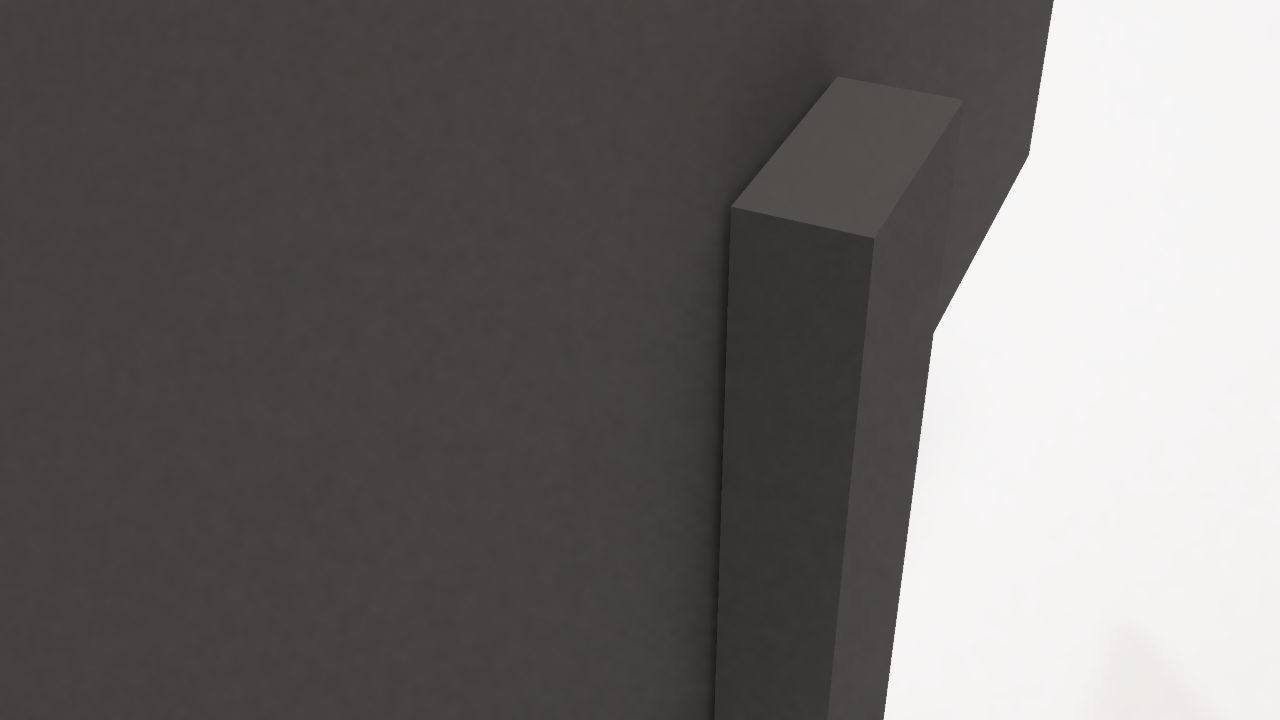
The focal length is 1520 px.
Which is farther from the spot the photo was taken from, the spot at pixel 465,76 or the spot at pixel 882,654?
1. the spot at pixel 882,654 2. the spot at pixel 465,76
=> 1
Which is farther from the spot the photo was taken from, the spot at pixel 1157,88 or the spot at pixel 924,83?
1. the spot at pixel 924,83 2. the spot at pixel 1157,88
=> 2
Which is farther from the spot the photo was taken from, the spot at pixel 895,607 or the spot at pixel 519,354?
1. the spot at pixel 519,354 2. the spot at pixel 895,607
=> 2
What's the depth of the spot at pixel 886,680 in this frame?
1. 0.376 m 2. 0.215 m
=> 1
